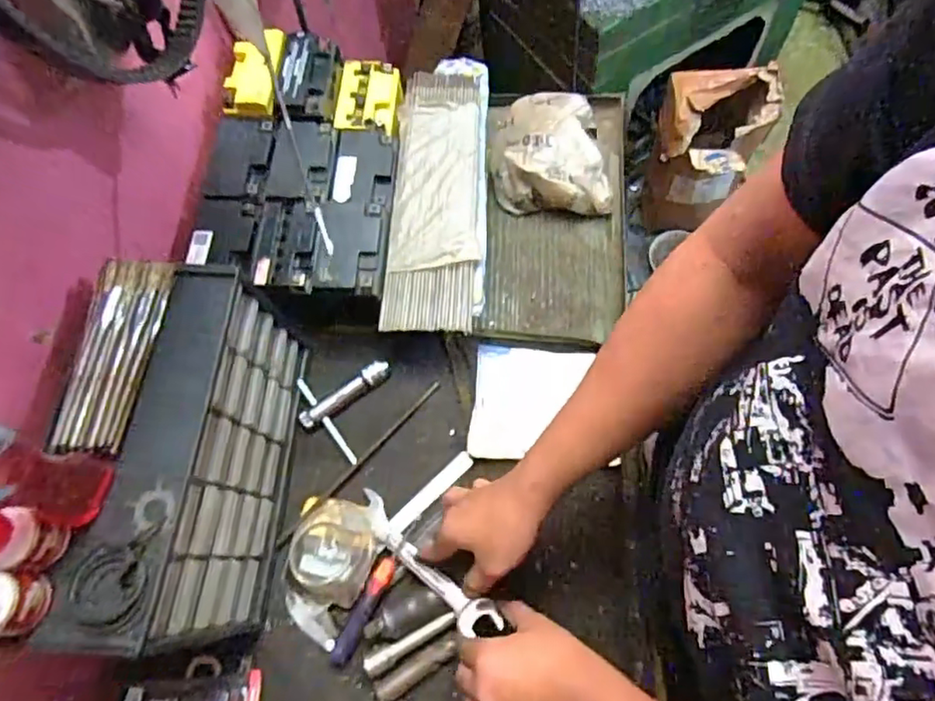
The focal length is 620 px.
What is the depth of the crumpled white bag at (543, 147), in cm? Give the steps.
Edges: (488, 157), (604, 158)
Real size ≈ 15.0 cm
Size in pixels = √((604 − 488)² + (158 − 157)²) = 116 px
Depth = focal length × real size / size in pixels = 620 × 15.0 / 116 = 80.2 cm
